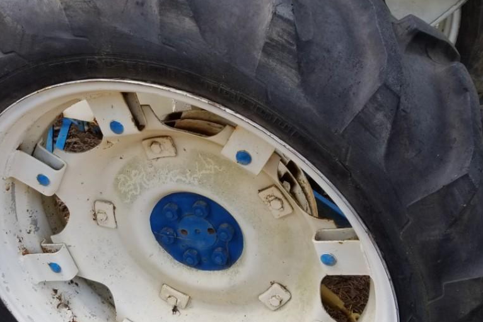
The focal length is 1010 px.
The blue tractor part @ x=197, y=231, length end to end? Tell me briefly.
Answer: Taking its longest dimension, the blue tractor part @ x=197, y=231 measures about 0.16 m.
